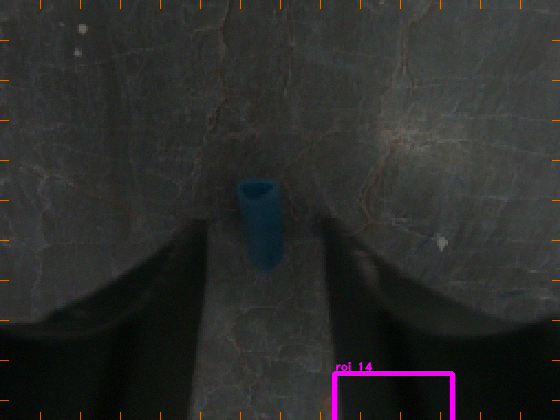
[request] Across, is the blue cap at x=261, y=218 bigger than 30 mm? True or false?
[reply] False
